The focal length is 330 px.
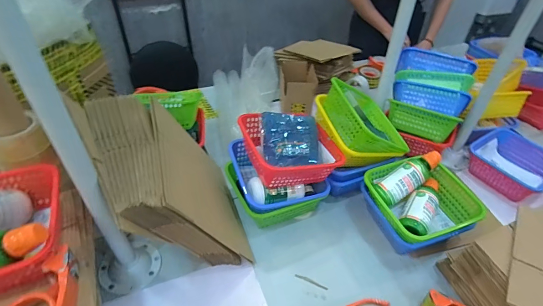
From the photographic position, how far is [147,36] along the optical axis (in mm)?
1631

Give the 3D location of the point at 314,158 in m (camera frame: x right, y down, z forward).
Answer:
(0.112, 0.016, 0.842)

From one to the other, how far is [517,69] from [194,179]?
3.536 ft

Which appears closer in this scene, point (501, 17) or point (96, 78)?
point (96, 78)

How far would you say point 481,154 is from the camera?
988 mm

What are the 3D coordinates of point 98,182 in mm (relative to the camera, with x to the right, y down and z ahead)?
(-284, 50, 561)

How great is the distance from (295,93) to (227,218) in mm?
538

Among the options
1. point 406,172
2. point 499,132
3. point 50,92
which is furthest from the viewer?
point 499,132

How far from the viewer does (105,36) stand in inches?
60.17

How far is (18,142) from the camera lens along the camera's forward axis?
2.209ft

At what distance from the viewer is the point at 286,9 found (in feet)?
6.26

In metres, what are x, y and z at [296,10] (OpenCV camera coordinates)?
(0.148, -0.819, 1.937)

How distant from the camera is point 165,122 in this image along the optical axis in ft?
2.44

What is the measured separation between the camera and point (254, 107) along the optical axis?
115.3cm

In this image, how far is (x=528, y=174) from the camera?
101.5 cm

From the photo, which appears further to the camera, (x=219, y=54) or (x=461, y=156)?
(x=219, y=54)

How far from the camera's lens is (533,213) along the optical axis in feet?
2.38

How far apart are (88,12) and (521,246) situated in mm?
1739

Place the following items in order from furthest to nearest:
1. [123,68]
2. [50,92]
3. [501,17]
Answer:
[501,17], [123,68], [50,92]

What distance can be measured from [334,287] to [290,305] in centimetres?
10.5

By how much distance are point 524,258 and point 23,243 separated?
3.288 ft

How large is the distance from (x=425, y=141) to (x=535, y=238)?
1.220 ft

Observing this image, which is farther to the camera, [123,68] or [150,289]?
[123,68]
